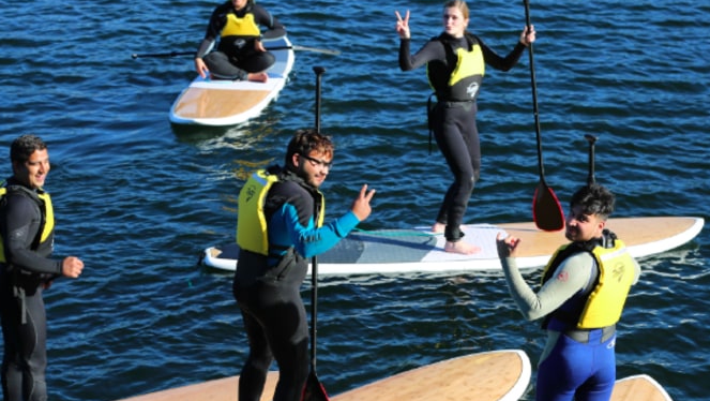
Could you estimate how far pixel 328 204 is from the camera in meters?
25.2

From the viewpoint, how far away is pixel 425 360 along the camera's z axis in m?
19.2

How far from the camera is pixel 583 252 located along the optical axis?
12.9 m

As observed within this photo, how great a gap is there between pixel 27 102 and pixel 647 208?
9.74 m

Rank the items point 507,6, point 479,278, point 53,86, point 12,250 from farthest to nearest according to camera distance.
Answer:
point 507,6, point 53,86, point 479,278, point 12,250

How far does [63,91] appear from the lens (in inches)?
1244

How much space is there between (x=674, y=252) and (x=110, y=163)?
7.61 meters

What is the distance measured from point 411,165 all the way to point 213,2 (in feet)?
39.2

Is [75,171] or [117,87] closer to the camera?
[75,171]

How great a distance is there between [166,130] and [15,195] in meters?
15.9

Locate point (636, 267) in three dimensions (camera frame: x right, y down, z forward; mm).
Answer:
(1730, 411, 13667)

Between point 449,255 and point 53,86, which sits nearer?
point 449,255

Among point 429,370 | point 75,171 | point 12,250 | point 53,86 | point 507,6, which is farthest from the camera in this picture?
point 507,6

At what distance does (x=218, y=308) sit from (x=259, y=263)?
732 cm

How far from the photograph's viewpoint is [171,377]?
728 inches

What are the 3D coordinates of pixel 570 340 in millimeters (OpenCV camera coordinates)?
(1271, 825, 13143)

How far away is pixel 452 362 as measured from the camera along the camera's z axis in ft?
59.9

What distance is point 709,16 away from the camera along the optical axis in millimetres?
36872

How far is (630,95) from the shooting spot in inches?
1219

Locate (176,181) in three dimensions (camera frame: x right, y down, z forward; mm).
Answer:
(-2110, -221, 26271)

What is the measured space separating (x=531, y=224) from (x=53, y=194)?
18.3 feet

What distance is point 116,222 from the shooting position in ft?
79.5

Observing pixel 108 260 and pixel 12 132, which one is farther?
pixel 12 132
